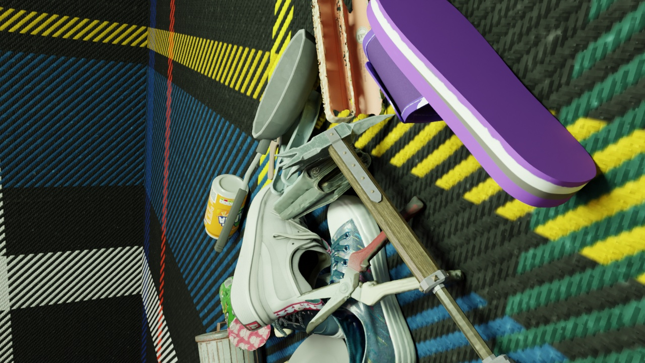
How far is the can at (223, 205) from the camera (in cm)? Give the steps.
Edge pixels: (231, 174), (215, 239)
True size across the view ≈ 14.8 cm
Apparent size = √((231 − 215)² + (239 − 174)²) = 67 px
Focal length ≈ 460 px
Distance from the camera = focal length × true size ÷ apparent size = 460 × 14.8 ÷ 67 = 101.6 cm
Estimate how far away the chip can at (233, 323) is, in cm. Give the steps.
Edge pixels: (219, 287), (263, 345)
True size across the view ≈ 14.0 cm
Apparent size = √((263 − 219)² + (345 − 287)²) = 73 px
Distance from the camera = focal length × true size ÷ apparent size = 460 × 14.0 ÷ 73 = 88.2 cm
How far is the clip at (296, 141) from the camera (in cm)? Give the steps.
Edge pixels: (312, 91), (280, 194)
True size across the view ≈ 15.9 cm
Apparent size = √((312 − 280)² + (194 − 91)²) = 108 px
Distance from the camera = focal length × true size ÷ apparent size = 460 × 15.9 ÷ 108 = 67.7 cm
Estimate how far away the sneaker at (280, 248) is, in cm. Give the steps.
Edge pixels: (270, 184), (243, 324)
True size across the view ≈ 20.7 cm
Apparent size = √((270 − 243)² + (324 − 184)²) = 143 px
Distance from the camera = focal length × true size ÷ apparent size = 460 × 20.7 ÷ 143 = 66.6 cm
